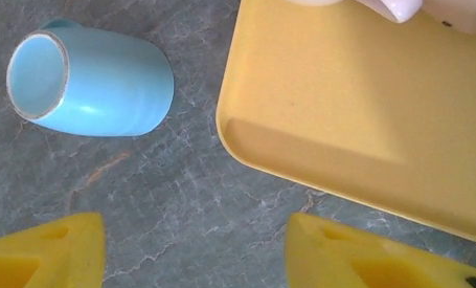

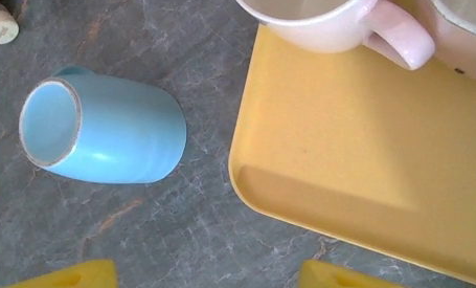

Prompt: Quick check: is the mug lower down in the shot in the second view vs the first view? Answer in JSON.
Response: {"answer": "yes"}

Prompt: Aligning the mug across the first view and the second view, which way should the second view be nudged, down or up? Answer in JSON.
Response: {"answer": "up"}

